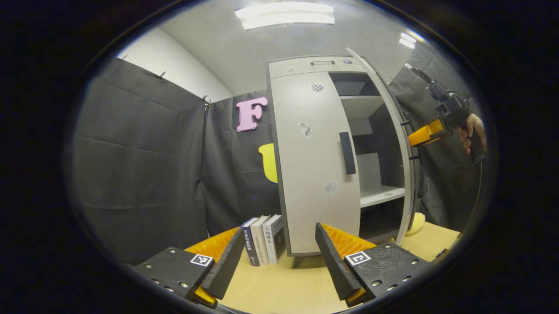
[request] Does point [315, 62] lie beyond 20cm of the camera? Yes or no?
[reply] yes
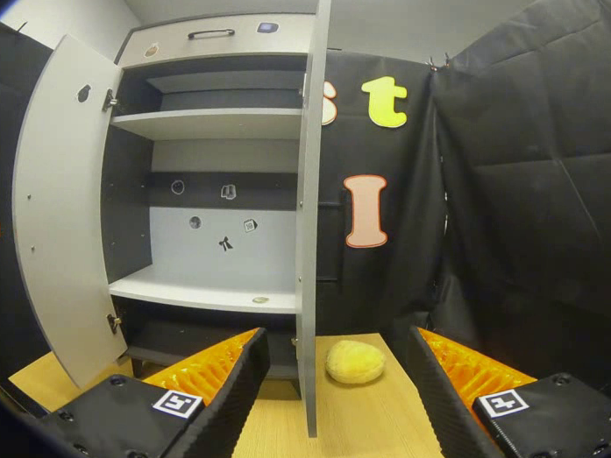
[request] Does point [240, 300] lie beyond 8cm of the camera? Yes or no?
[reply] yes
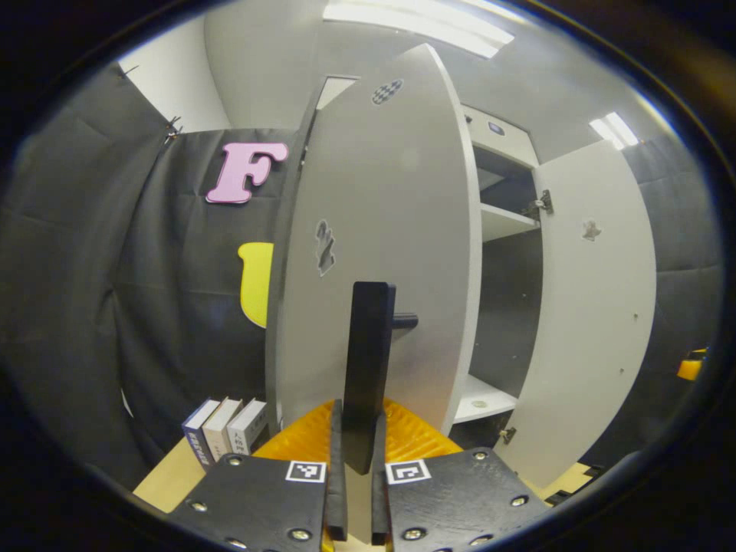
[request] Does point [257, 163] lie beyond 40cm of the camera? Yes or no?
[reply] yes
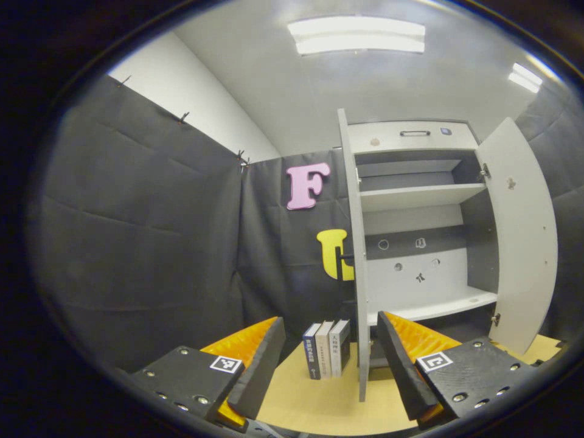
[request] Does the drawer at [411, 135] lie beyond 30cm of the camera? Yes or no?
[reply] yes
